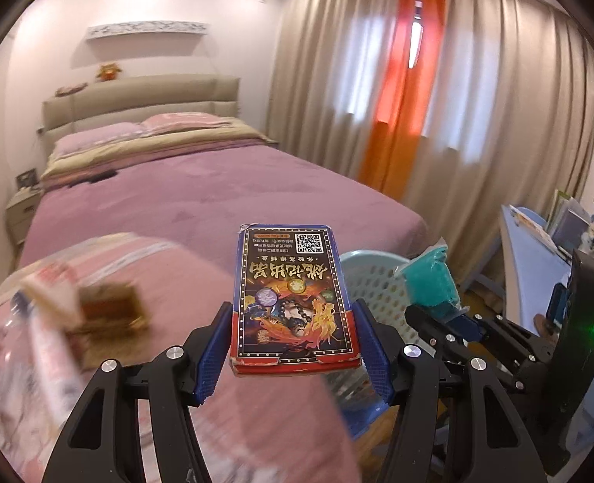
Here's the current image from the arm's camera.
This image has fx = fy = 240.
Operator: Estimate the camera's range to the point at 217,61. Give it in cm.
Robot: roughly 183.0 cm
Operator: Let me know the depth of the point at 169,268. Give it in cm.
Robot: roughly 27.7 cm
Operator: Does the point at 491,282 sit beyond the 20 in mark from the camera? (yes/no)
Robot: yes
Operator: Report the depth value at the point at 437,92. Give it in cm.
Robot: roughly 125.5 cm
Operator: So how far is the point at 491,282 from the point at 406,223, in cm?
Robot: roughly 108.2 cm
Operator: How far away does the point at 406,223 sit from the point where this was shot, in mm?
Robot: roughly 1044 mm
